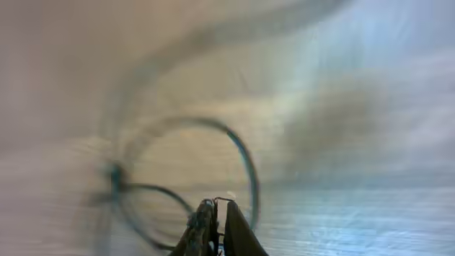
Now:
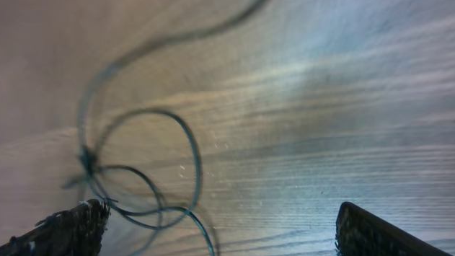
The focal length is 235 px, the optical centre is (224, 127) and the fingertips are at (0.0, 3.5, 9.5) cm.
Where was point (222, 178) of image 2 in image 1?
[274, 209]
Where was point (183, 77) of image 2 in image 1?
[238, 77]
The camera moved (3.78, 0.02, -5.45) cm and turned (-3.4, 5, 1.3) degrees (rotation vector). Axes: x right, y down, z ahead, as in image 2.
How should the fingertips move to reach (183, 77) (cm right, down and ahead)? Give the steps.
Match in image 1: (238, 77)
Lens distortion: small
Corrected for the turn = (238, 77) rotated by (3.4, -5, -1.3) degrees = (216, 62)
Parallax in x = 216 - 183 = 33 px
Pixels from centre = 216 - 224 = -8 px
Depth = (focal length · move right - pixels from centre · move ahead) / parallax = (235 · 3.78 - (-8) · (-5.45)) / 33 = (888.3 - 43.6) / 33 = 844.7 / 33 = 25.6 cm
Right of the camera = (x - centre x) · depth / focal length = (183 - 224) · 25.6 / 235 = -4.5 cm
Down from the camera = (y - centre y) · depth / focal length = (77 - 127) · 25.6 / 235 = -5.4 cm
From the fingertips = (right, down, depth) - fingertips = (-4.5, -5.4, 25.6) - (0.0, 3.5, 9.5) = (-4.5, -8.9, 16.1) cm
Between the fingers? no
